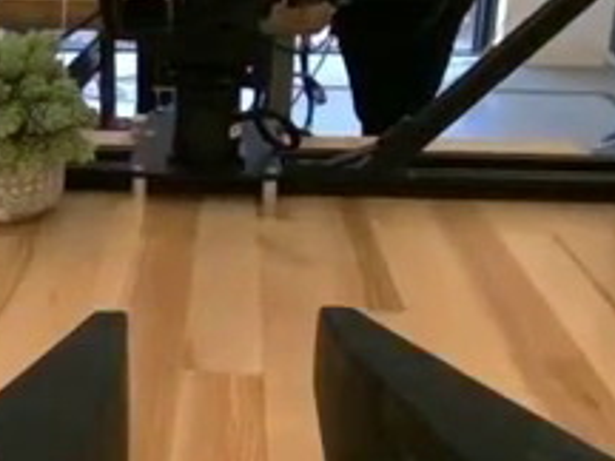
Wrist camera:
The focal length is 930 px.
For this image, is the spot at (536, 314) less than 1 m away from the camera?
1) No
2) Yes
2
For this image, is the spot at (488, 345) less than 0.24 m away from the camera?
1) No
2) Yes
1
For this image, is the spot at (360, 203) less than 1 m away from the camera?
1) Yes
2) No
1
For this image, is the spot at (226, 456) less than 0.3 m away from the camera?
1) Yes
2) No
2
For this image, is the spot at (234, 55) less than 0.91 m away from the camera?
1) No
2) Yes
2
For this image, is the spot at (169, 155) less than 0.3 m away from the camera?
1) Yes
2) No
2
